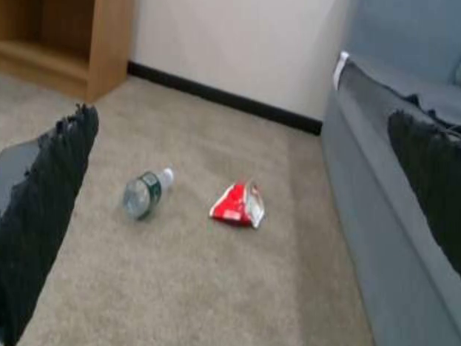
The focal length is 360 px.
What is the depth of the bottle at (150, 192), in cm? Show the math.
Physical size: about 7.0 cm
Edges: (133, 179), (160, 200)
Size in the image = sqrt((160 - 133)^2 + (200 - 179)^2) = 34 px
Depth = focal length * physical size / size in the image = 360 * 7.0 / 34 = 74.1 cm
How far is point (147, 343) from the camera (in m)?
0.52
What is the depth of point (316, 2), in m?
1.41
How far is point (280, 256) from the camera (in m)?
0.77
